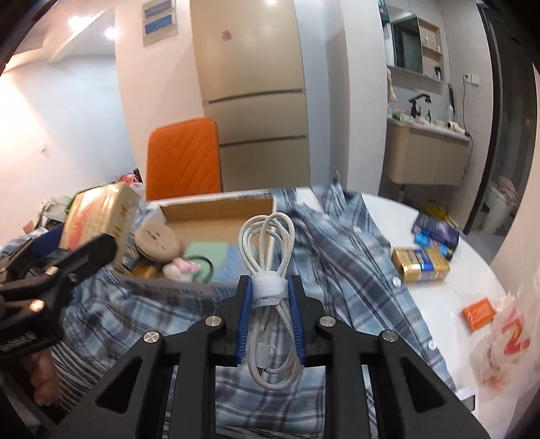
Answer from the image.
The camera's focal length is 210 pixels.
- depth of the spot at (x=352, y=202) relative to the spot at (x=425, y=316), how much more
Report lengths in mm. Roughly is fine. Return JSON.
- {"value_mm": 174}
- Tell me the distance between the camera and the spot at (x=293, y=258). Report lengths in mm. Roughly is fine. Return JSON.
- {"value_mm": 280}
- What's the range from the camera to the spot at (x=345, y=117)? Report lengths in mm. Roughly is fine. Return JSON.
- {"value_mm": 1031}
- How far into the scene is the spot at (x=267, y=316), counting from the camera? Report lengths in mm. Roughly is fine. Return JSON.
- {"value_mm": 113}
- Identify the one closer to the camera: the spot at (x=270, y=96) or the spot at (x=240, y=148). Return JSON.
- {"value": "spot at (x=270, y=96)"}
- How much distance lies between the spot at (x=345, y=117) and the spot at (x=352, y=202), point to point? Report lengths in mm. Roughly is fine. Return JSON.
- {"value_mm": 945}
- Distance of the spot at (x=270, y=96) relative to the spot at (x=240, y=148)? Report lengths in mm. Roughly is fine. Return JSON.
- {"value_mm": 315}
